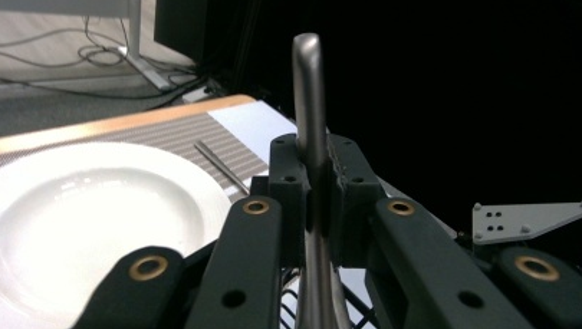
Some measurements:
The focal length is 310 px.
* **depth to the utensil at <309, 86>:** 88 mm
